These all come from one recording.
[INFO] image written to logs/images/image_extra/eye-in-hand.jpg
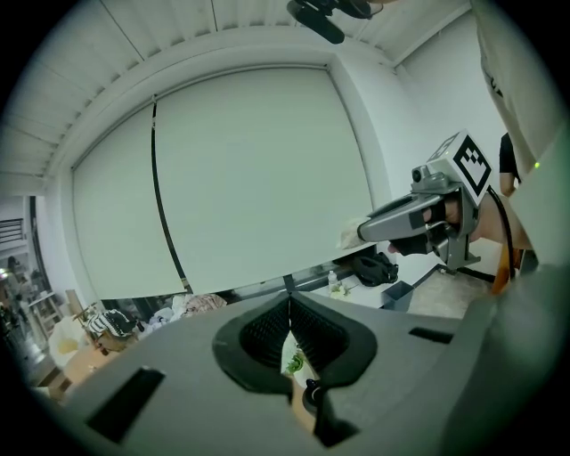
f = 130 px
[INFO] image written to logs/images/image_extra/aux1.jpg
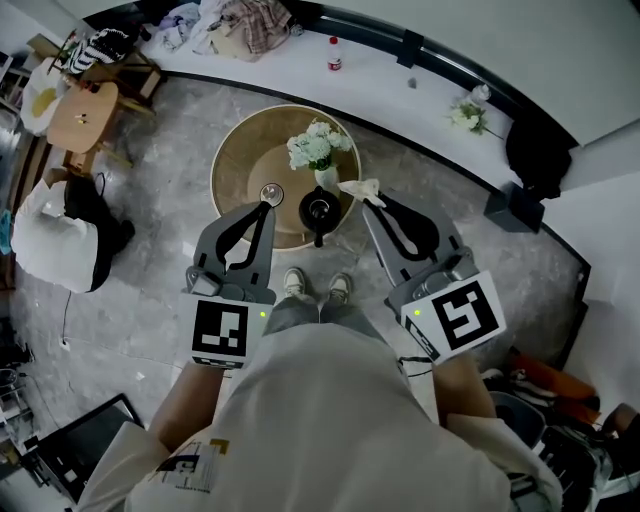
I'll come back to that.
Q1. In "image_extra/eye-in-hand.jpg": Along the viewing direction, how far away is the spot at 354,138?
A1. around 1.024 m

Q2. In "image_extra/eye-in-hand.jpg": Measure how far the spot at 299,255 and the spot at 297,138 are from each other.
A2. around 0.933 m

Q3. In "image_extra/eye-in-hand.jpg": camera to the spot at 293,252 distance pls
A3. around 1.047 m

